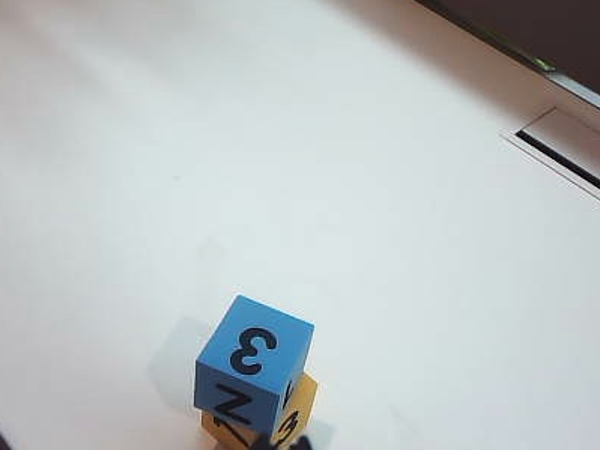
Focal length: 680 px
Tell me the distance from the viewpoint to the blue block. In inches, please. No need to be exact. Tell me briefly. If it isn't there, say None. Answer: Around 15 inches.
What's the z-distance of the point at 315,145 from the camera (inches)? No need to be exact. Tell me briefly. Answer: The point at 315,145 sits about 26 inches away.
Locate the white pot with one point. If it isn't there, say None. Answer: None
I want the one farther from the camera, the point at 421,143 or the point at 373,35. Tell me briefly. Answer: the point at 373,35
